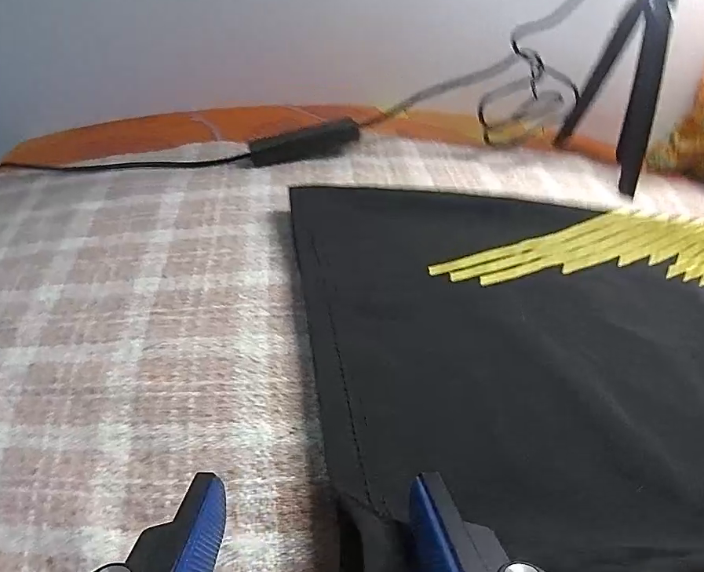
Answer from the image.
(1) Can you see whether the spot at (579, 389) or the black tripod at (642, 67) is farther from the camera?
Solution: The black tripod.
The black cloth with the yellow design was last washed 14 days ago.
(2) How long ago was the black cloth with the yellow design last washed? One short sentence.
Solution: It was last washed 14 days ago.
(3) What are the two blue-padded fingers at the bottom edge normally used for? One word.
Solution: Gripping
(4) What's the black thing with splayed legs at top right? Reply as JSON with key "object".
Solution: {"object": "tripod"}
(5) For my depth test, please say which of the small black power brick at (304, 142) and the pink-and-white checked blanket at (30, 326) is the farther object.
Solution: The small black power brick.
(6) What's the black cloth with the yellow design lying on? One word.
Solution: Blanket
